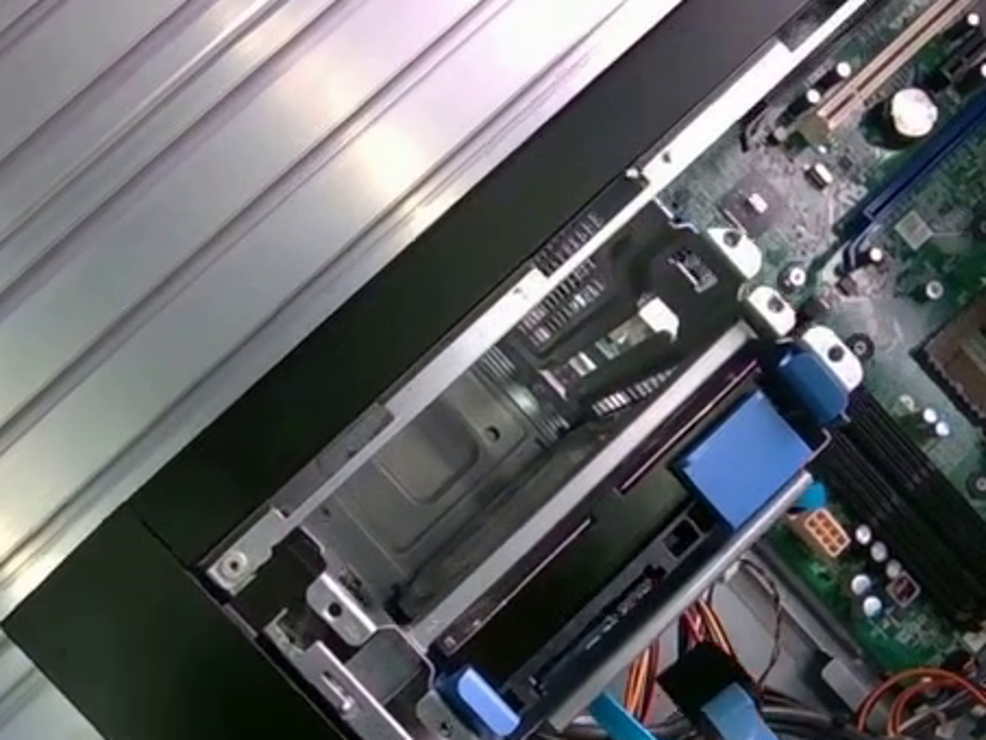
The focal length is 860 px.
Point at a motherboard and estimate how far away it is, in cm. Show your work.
Location: (900, 181)
Opposite edges: (871, 14), (871, 656)
Size in pixels = 656 − 14 = 642 px
Actual size ≈ 26.2 cm
Depth = focal length × actual size / size in pixels = 860 × 26.2 / 642 = 35.1 cm
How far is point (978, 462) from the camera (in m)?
0.349
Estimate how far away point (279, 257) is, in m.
0.353
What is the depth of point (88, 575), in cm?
17.1
